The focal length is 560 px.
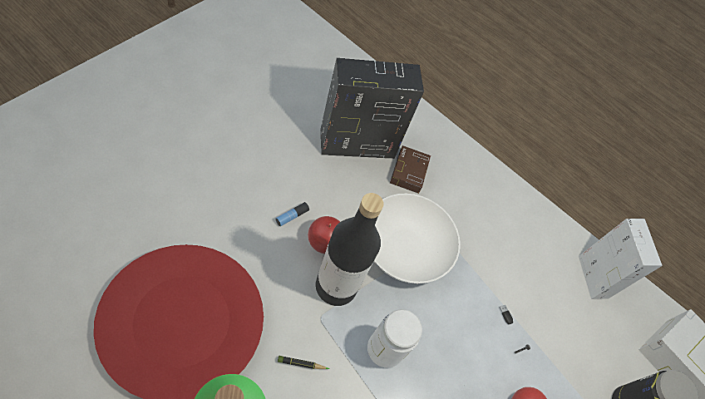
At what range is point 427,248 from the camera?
1.07 m

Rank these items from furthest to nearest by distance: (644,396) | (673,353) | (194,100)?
(194,100) → (673,353) → (644,396)

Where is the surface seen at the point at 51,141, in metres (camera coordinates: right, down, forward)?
(-0.559, -0.107, 1.048)

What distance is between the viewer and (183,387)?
866 mm

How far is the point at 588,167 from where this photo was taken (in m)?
2.27

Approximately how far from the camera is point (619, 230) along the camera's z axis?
1.02m

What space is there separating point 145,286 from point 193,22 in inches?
24.85

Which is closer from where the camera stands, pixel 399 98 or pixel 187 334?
pixel 187 334

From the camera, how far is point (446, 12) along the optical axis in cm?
258.8

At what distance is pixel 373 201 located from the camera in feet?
2.47

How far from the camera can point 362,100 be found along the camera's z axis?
3.295 ft

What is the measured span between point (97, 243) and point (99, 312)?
0.425 ft

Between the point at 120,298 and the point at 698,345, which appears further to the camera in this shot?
the point at 698,345

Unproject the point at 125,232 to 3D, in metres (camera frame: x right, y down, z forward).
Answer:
(-0.396, 0.057, 0.987)

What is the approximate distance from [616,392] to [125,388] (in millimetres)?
816

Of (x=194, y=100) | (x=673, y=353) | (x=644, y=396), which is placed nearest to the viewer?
(x=644, y=396)

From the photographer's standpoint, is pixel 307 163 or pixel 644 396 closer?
pixel 644 396

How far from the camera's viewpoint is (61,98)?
43.27 inches

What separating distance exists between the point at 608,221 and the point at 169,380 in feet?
5.94

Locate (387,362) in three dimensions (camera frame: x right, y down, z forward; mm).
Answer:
(56, 266, 918)

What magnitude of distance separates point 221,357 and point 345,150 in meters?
0.47

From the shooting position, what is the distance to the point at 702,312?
6.642 feet

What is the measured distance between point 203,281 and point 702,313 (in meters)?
1.86
